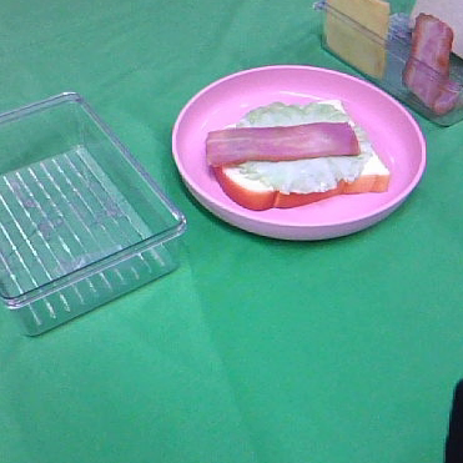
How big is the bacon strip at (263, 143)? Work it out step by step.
Real span: about 12.5 cm
Edge pixels: (206, 148), (355, 136)
Apparent span = sqrt((355 - 206)^2 + (148 - 136)^2) = 149 px
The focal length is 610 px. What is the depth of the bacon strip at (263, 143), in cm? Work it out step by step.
Depth = focal length * real span / apparent span = 610 * 12.5 / 149 = 51.2 cm
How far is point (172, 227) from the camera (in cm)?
42.5
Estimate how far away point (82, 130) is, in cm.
53.9
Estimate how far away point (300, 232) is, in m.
0.464
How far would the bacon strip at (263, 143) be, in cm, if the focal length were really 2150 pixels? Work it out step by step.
Depth = focal length * real span / apparent span = 2150 * 12.5 / 149 = 180.4 cm
